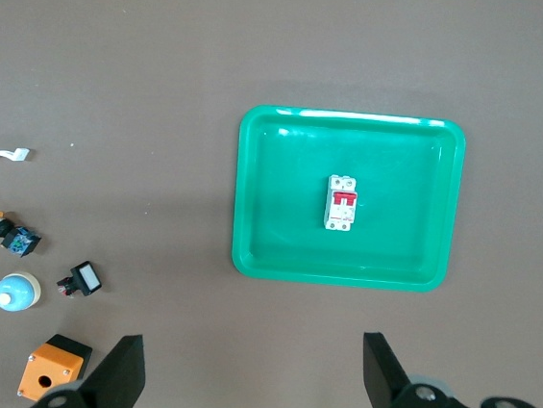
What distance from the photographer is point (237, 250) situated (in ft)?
1.90

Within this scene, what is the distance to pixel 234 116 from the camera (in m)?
0.57

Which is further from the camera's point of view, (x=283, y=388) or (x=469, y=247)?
(x=283, y=388)

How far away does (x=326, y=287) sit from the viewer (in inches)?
23.82

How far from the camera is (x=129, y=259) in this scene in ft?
2.02

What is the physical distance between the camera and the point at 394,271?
590 mm

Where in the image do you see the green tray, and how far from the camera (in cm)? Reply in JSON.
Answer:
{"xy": [290, 227], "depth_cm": 59.3}

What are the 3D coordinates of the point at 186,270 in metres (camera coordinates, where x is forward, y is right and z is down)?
(0.615, -0.139, 0.110)

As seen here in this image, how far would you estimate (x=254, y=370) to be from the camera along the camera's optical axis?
2.081 ft

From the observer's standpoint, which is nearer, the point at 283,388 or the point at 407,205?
the point at 407,205

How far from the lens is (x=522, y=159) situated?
1.831 ft

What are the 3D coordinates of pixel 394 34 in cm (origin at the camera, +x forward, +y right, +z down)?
(54.2, 18.2, -25.0)

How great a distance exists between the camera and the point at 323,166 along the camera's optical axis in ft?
1.89

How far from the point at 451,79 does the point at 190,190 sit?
432 millimetres

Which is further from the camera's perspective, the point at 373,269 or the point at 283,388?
the point at 283,388

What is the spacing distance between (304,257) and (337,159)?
0.540 feet

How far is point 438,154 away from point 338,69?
0.20 metres

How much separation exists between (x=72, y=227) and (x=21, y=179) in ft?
0.37
